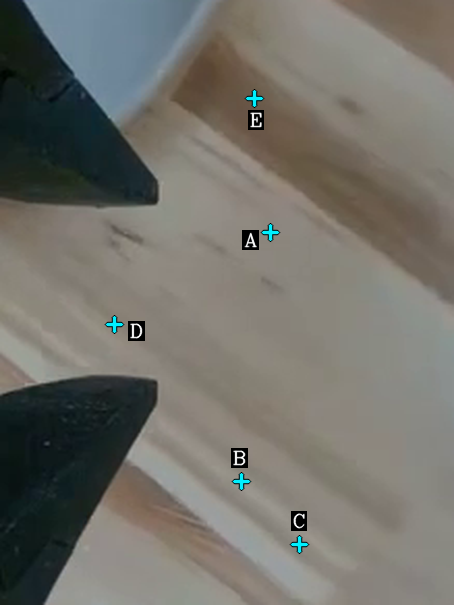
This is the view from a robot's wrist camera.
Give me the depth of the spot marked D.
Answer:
18.7 centimeters.
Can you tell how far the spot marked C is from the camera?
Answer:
18.6 centimeters.
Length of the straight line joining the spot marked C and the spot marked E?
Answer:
11.9 centimeters.
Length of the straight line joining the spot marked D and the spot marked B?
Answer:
5.5 centimeters.
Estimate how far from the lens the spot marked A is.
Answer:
17.4 centimeters.
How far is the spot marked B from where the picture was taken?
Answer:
18.7 centimeters.
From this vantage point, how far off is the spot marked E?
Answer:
16.9 centimeters.
